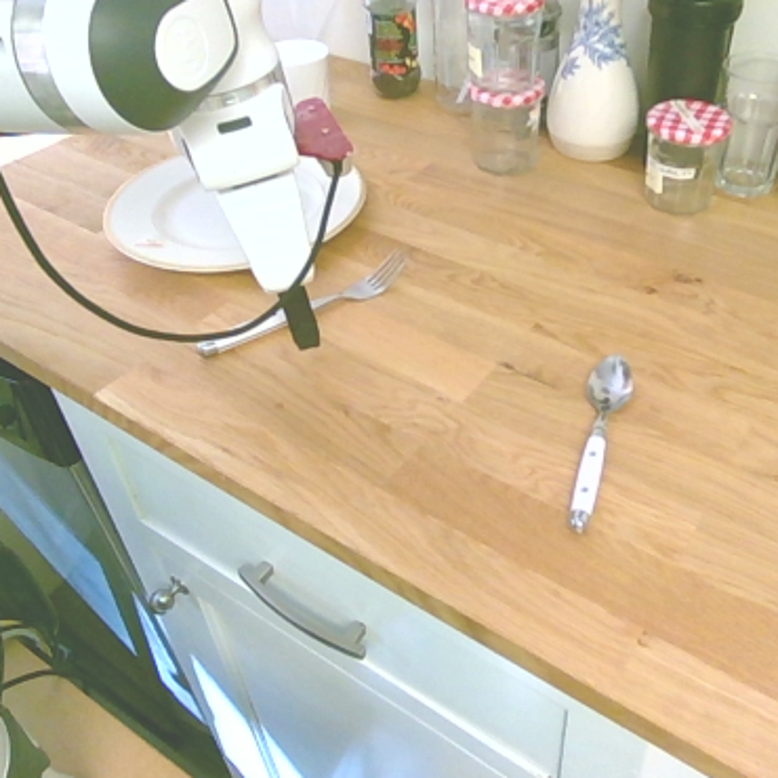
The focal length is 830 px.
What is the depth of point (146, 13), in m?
0.420
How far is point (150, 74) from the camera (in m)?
0.429
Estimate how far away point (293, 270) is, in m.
0.552
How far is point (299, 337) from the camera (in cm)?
64.6
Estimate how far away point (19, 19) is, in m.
0.421
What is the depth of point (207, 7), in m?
0.455
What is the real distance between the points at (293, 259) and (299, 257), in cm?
0.4
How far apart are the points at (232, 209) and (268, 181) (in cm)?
2.9
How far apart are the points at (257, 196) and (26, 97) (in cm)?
13.7
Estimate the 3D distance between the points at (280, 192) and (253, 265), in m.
0.052
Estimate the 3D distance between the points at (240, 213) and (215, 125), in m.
0.060
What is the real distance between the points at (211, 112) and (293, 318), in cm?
16.6
